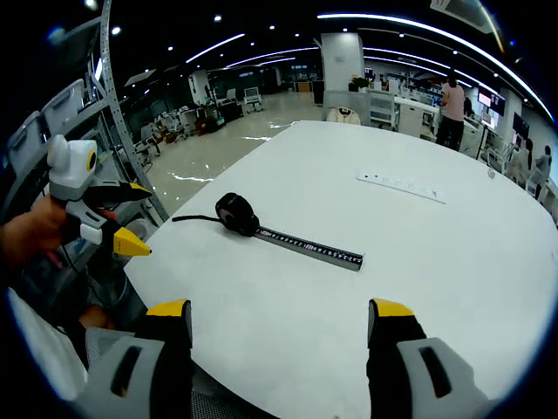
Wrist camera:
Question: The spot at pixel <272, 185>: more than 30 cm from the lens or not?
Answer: yes

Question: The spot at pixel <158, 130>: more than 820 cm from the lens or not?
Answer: no

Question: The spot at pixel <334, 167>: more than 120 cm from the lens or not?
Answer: no

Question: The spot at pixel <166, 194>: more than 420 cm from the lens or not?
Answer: no

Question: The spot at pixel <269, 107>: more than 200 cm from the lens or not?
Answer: yes

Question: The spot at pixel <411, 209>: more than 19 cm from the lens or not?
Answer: yes

